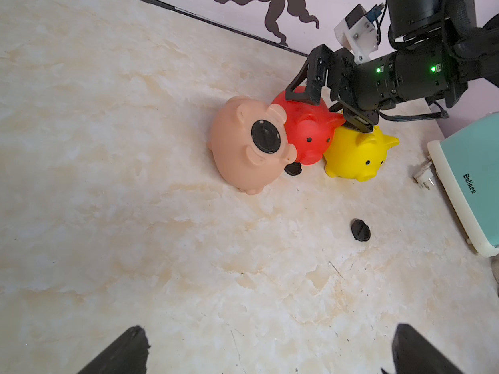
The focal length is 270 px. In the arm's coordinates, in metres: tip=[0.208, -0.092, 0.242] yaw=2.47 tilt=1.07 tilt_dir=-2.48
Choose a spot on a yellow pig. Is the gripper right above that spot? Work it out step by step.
Yellow pig: at (357, 155)
Spot straight below the gripper: (176, 359)
Error right in the picture ≈ 0.230 m
Error up in the picture ≈ 0.268 m
Picture right, in the arm's axes = (cos(yaw), sin(yaw)) = (cos(2.47), sin(2.47)) = (-0.783, 0.622)
Picture up, in the arm's axes = (-sin(yaw), cos(yaw)) = (-0.622, -0.783)
Move = error right · picture right + error up · picture up = 0.230 · (-0.783, 0.622) + 0.268 · (-0.622, -0.783) = (-0.347, -0.067) m
Goal = tip + move = (0.208, -0.092) + (-0.347, -0.067) = (-0.139, -0.159) m
Distance to move = √((-0.347)² + (-0.067)²) = 0.353 m
Lined up (within 0.02 m)? 0.353 ≥ 0.02, so no
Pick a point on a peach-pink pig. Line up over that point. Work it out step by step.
Peach-pink pig: at (250, 145)
Spot straight below the gripper: (176, 359)
Error right in the picture ≈ 0.039 m
Error up in the picture ≈ 0.207 m
Picture right, in the arm's axes = (cos(yaw), sin(yaw)) = (cos(2.47), sin(2.47)) = (-0.783, 0.622)
Picture up, in the arm's axes = (-sin(yaw), cos(yaw)) = (-0.622, -0.783)
Move = error right · picture right + error up · picture up = 0.039 · (-0.783, 0.622) + 0.207 · (-0.622, -0.783) = (-0.159, -0.138) m
Goal = tip + move = (0.208, -0.092) + (-0.159, -0.138) = (0.049, -0.230) m
Distance to move = √((-0.159)² + (-0.138)²) = 0.211 m
Lined up before moving (within 0.02 m)? 0.211 ≥ 0.02, so no
